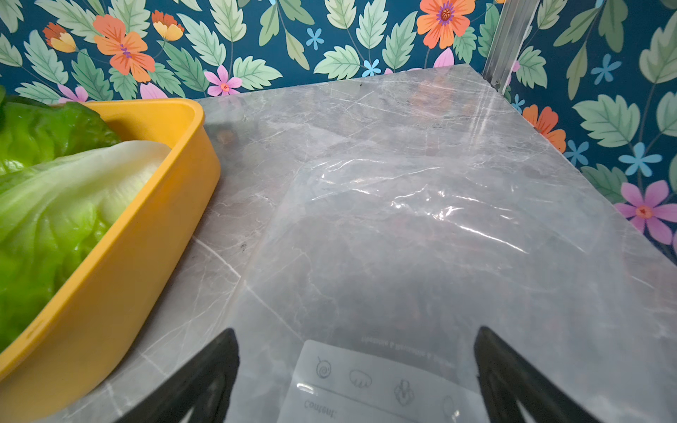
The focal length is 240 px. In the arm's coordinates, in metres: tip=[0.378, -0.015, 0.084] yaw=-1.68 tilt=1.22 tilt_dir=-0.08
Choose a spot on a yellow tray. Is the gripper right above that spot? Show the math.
Yellow tray: pixel (74, 344)
Going straight down, the gripper lands at: (359, 376)
Offset right in the picture: about -0.145 m
Offset up in the picture: about 0.006 m
Picture right, in the arm's axes = (cos(yaw), sin(yaw)) = (cos(-1.68), sin(-1.68)) = (-0.109, -0.994)
Picture up, in the arm's axes = (-sin(yaw), cos(yaw)) = (0.994, -0.109)
Move = offset right * picture right + offset up * picture up = -0.145 * (-0.109, -0.994) + 0.006 * (0.994, -0.109) = (0.022, 0.143) m
New position = tip + move = (0.378, -0.015) + (0.022, 0.143) = (0.400, 0.128) m
Distance to move = sqrt(0.022^2 + 0.143^2) = 0.145 m
Lined up (within 0.02 m)? 0.145 >= 0.02, so no
